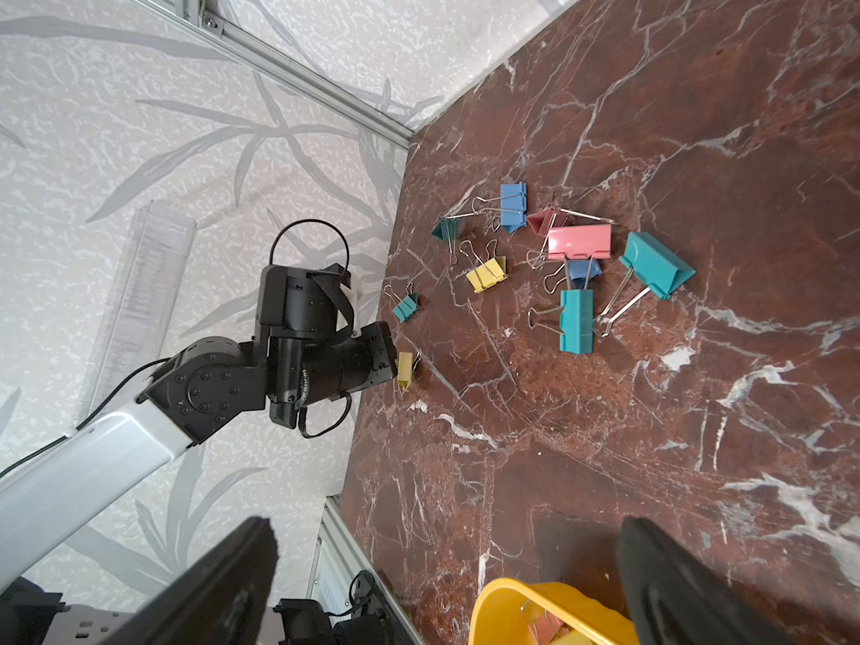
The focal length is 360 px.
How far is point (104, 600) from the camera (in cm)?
56.5
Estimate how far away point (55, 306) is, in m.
0.521
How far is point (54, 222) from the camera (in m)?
0.517
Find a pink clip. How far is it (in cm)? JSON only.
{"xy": [576, 243], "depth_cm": 31.6}
